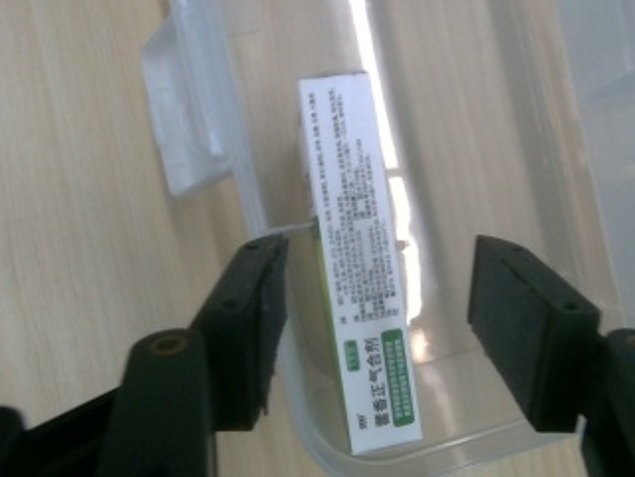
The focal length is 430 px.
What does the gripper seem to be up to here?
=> picking or placing a small box
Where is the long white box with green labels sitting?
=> inside the clear plastic container
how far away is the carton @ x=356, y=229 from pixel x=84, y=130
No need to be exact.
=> It comes to 7 inches.
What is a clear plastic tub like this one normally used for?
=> storing things
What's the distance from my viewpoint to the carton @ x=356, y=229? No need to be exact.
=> Around 6 inches.
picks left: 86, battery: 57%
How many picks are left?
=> There are 86 picks left.
